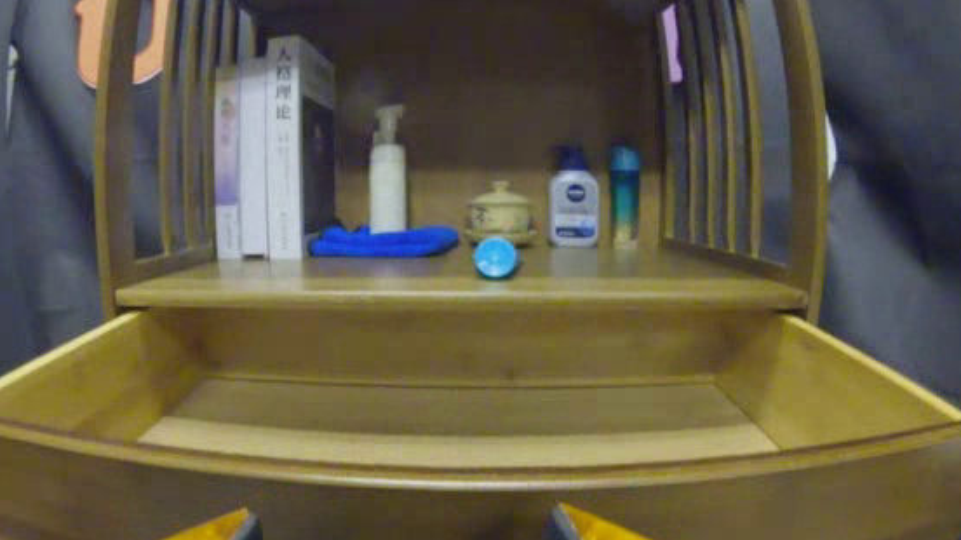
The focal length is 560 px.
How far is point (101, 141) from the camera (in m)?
0.363
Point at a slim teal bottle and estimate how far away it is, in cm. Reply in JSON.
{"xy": [624, 194], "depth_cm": 65.1}
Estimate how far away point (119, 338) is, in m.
0.360
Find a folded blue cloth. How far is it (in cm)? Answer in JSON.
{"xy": [382, 241], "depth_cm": 56.5}
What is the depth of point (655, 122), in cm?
65.0
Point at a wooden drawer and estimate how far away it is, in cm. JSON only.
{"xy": [403, 518], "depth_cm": 14.8}
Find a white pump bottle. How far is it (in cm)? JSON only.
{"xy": [387, 169], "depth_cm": 64.6}
